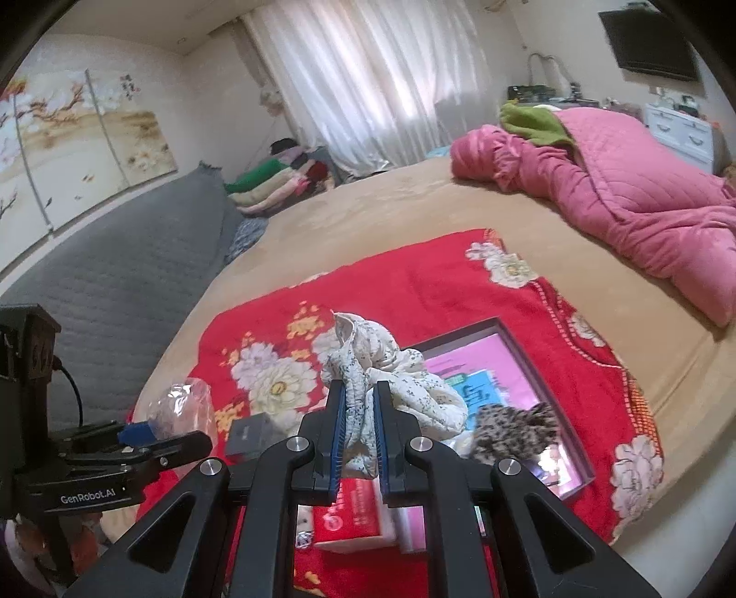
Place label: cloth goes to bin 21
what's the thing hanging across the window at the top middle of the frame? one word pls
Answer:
Curtain
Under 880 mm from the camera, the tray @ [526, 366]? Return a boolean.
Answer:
True
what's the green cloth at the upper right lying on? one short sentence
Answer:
The green cloth is lying on the pink quilt.
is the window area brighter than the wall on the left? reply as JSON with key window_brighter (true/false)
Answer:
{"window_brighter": true}
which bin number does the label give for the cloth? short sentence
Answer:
The label says the cloth goes to bin 21.
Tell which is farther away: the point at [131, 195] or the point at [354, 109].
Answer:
The point at [354, 109]
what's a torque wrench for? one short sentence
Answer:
A torque wrench tightens a bolt or nut to a set torque.
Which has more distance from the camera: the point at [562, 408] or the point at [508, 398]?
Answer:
The point at [508, 398]
